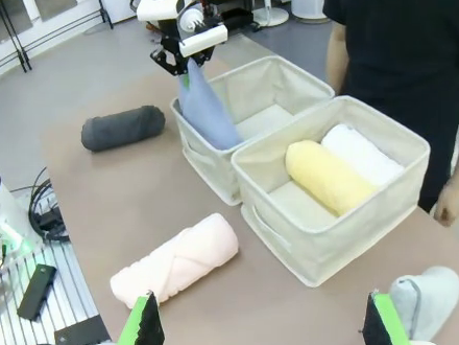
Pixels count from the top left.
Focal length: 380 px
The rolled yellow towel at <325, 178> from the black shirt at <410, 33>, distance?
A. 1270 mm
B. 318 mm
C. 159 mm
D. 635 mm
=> B.
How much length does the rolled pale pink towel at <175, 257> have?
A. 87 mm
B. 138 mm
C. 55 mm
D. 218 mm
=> D.
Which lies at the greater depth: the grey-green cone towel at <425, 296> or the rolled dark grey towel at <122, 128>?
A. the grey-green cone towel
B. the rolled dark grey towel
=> B.
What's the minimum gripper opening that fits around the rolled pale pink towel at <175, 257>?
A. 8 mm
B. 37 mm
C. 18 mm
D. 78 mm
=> D.
